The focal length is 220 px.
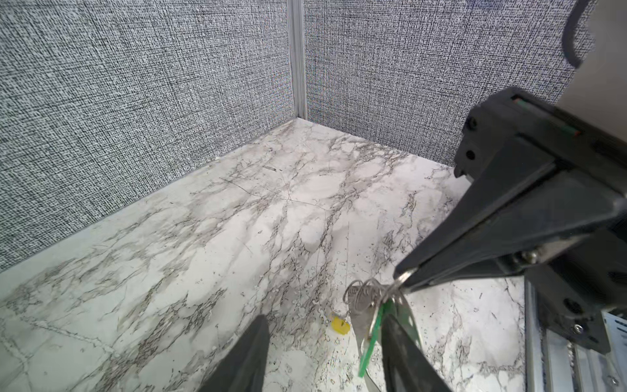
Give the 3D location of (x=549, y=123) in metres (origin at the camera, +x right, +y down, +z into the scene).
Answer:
(0.104, -0.033, 0.100)

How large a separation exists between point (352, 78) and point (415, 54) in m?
0.193

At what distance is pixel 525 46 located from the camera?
1.513ft

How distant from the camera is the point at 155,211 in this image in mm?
456

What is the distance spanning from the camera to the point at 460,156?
0.147m

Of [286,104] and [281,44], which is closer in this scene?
[281,44]

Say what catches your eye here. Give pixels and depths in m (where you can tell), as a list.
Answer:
- small yellow plastic tag [340, 326]
- green plastic key tag [372, 341]: 0.075 m

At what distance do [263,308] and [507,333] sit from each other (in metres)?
0.340

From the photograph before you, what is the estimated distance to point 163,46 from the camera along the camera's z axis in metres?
0.464

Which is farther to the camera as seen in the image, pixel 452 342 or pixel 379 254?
pixel 379 254

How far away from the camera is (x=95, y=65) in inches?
15.59

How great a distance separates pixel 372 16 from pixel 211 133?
0.529 metres

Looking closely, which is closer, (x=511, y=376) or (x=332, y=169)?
(x=511, y=376)

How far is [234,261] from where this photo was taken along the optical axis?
0.373 meters

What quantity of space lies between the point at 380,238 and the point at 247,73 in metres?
0.582

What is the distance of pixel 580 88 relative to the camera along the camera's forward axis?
0.313 ft

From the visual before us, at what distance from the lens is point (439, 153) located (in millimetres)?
667

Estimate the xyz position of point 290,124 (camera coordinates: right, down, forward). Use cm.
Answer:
(-11.4, -25.4, 77.4)
